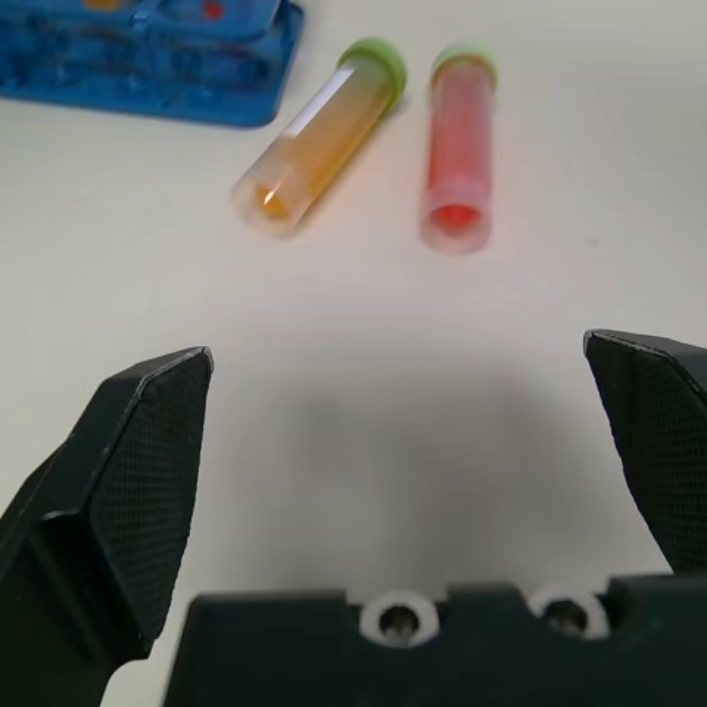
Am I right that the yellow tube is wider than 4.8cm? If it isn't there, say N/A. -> nope
